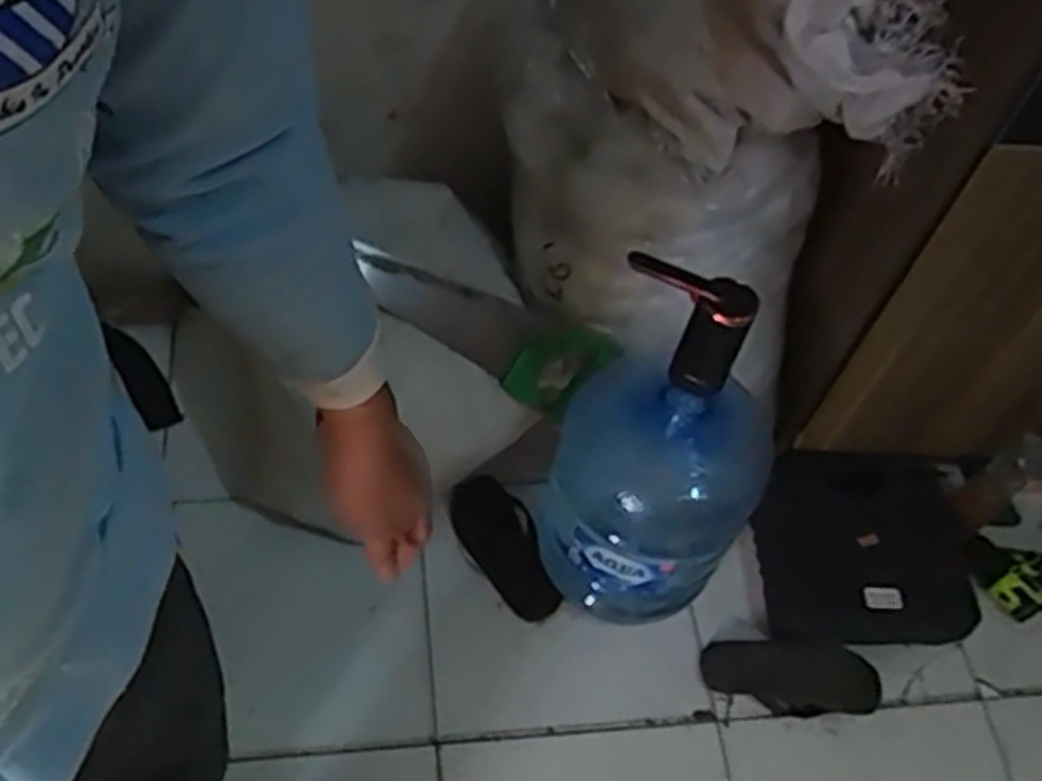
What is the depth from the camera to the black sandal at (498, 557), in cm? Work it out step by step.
Opposite edges: (461, 480), (555, 613)
Physical size parallel to the image plane: about 24.7 cm
Apparent size = sqrt((555 - 461)^2 + (613 - 480)^2) = 163 px
Focal length: about 960 px
Distance from the camera = focal length * physical size / apparent size = 960 * 24.7 / 163 = 145.5 cm
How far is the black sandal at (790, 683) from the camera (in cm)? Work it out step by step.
Opposite edges: (699, 673), (881, 684)
Physical size parallel to the image plane: about 26.1 cm
Apparent size = sqrt((881 - 699)^2 + (684 - 673)^2) = 182 px
Distance from the camera = focal length * physical size / apparent size = 960 * 26.1 / 182 = 137.7 cm
